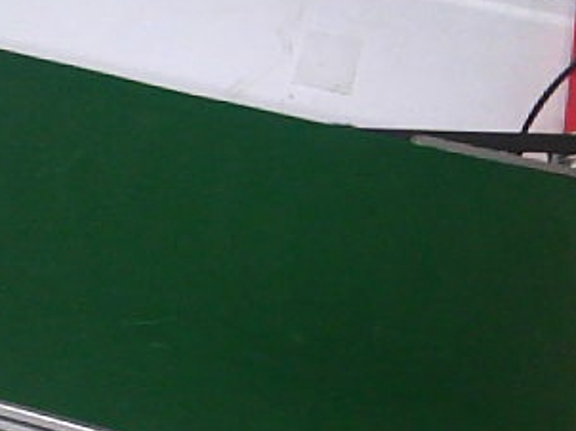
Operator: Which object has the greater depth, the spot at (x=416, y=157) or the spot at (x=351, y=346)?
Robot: the spot at (x=416, y=157)
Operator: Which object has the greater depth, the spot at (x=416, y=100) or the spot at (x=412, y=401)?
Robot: the spot at (x=416, y=100)
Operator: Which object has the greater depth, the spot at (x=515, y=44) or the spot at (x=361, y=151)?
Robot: the spot at (x=515, y=44)
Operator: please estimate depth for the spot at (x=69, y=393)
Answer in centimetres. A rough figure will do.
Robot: 30 centimeters
